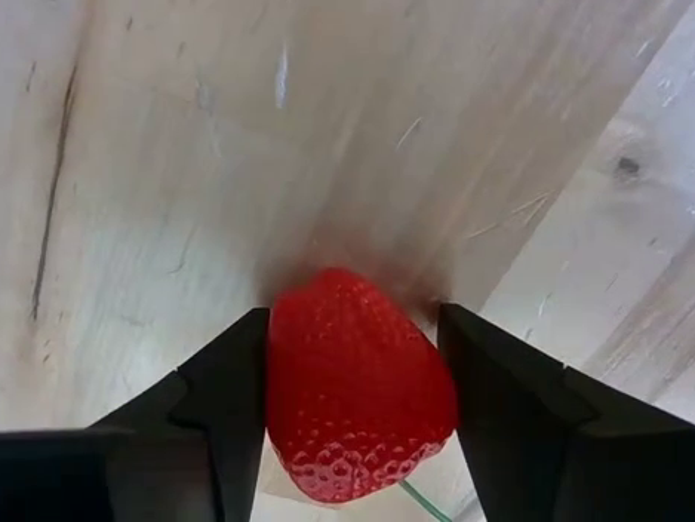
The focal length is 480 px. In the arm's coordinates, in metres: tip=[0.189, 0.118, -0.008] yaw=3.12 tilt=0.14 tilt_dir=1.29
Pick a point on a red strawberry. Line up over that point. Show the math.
Red strawberry: at (359, 393)
Where the gripper would land: (366, 333)
Offset right in the image ≈ -0.003 m
Offset up in the image ≈ 0.003 m
Image right, in the arm's axes = (cos(yaw), sin(yaw)) = (cos(3.12), sin(3.12)) = (-1.000, 0.022)
Image up, in the arm's axes = (-sin(yaw), cos(yaw)) = (-0.022, -1.000)
Move = offset right × image right + offset up × image up = -0.003 × (-1.000, 0.022) + 0.003 × (-0.022, -1.000) = (0.003, -0.003) m
Goal = tip + move = (0.189, 0.118) + (0.003, -0.003) = (0.192, 0.115) m
Distance to move = √(0.003² + (-0.003)²) = 0.004 m
Lined up before moving (within 0.02 m)? 0.004 < 0.02, so yes
